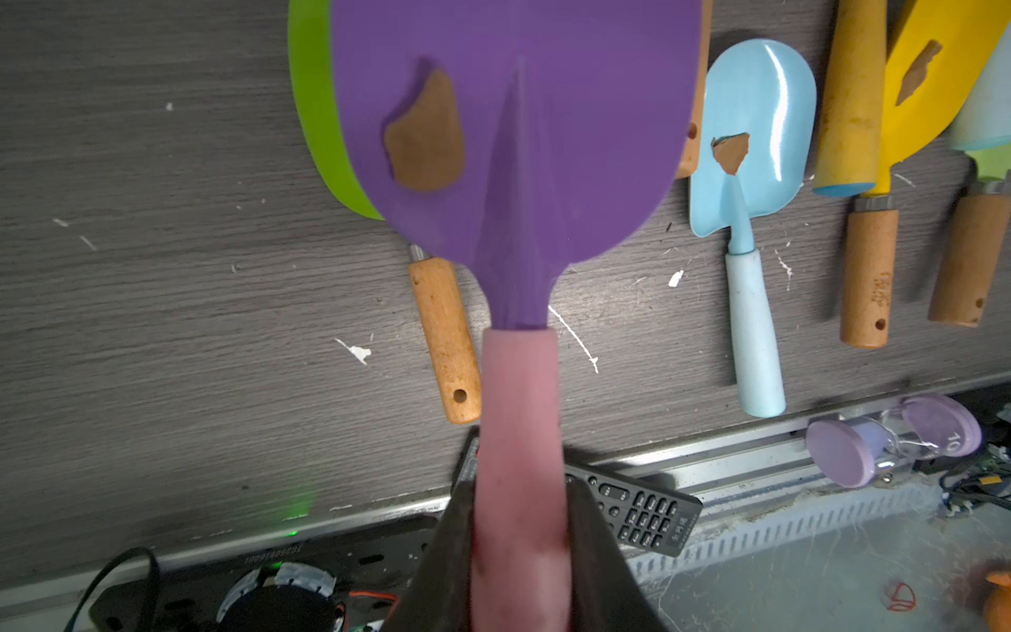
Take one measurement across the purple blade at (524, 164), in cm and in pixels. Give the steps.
True span: about 6.7 cm
Endpoints: (352, 164), (677, 164)
Span in the image = 677 - 352 = 325 px
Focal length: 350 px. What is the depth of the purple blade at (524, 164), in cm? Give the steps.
Distance from the camera = focal length * true span / span in the image = 350 * 6.7 / 325 = 7.2 cm
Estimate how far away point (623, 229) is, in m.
0.08
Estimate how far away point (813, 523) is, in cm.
31.4
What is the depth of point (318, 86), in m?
0.14
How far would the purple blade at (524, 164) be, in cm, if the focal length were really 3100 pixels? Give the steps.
Distance from the camera = focal length * true span / span in the image = 3100 * 6.7 / 325 = 63.9 cm
